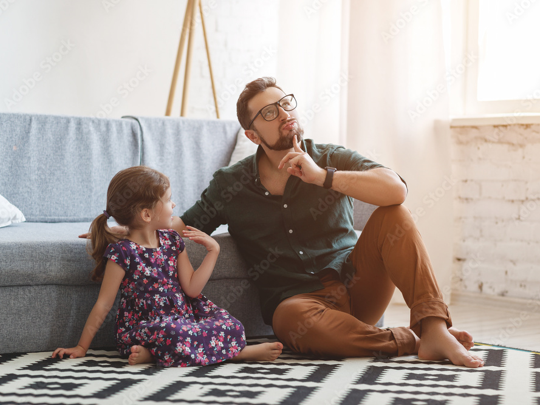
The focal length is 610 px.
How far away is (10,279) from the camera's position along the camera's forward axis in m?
1.70

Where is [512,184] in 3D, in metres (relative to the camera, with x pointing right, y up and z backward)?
(1.10, 0.08, -2.79)

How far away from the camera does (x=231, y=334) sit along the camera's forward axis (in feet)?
5.64

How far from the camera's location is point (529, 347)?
2069 millimetres

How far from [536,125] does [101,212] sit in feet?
6.31

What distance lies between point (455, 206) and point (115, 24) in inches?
77.0

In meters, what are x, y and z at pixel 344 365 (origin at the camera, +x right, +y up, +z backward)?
(0.20, -0.44, -1.64)

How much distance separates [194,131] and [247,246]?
3.26 feet

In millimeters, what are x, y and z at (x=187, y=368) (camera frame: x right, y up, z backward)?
(-215, -434, -1606)

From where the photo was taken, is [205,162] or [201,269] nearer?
[201,269]

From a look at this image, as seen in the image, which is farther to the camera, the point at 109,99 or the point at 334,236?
the point at 109,99

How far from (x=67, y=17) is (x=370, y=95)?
1.53 metres

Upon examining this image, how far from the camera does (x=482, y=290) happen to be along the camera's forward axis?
2.91 meters

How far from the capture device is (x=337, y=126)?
3.21 meters

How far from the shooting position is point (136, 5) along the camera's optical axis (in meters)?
3.25

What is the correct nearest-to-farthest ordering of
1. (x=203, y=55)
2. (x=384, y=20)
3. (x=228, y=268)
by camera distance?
1. (x=228, y=268)
2. (x=384, y=20)
3. (x=203, y=55)

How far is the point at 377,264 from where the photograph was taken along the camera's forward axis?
5.90ft

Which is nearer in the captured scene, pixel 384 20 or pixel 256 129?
pixel 256 129

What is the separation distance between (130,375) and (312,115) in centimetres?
198

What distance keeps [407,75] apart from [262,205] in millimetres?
1369

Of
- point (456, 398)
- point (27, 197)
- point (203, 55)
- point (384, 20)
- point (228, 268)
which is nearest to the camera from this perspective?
point (456, 398)

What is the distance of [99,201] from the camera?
2.52m

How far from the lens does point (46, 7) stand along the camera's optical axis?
2970 millimetres
